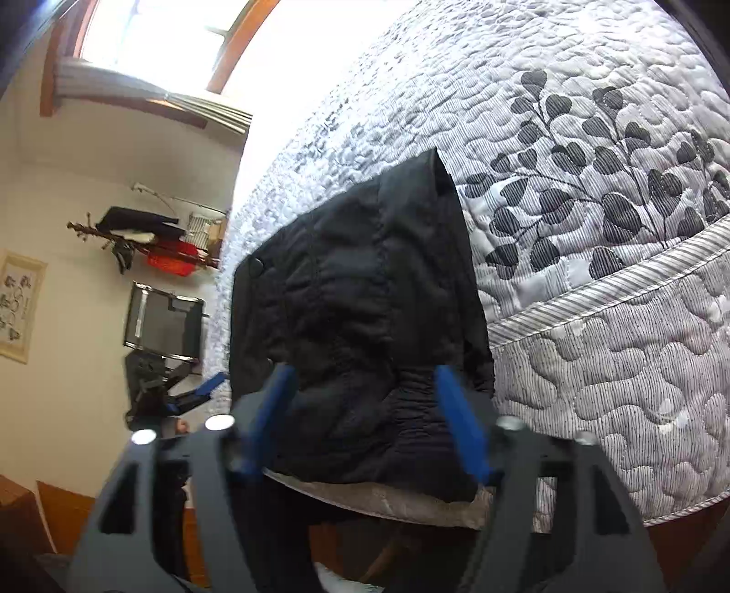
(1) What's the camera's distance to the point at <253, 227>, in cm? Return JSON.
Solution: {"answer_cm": 55.4}
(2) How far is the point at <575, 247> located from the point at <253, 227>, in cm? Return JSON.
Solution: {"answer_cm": 57.8}
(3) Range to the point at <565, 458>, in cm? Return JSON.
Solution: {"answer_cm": 5.4}
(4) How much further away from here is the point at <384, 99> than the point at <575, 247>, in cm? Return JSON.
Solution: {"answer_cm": 15.7}
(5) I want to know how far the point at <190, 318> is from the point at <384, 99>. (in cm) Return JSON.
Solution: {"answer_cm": 215.4}
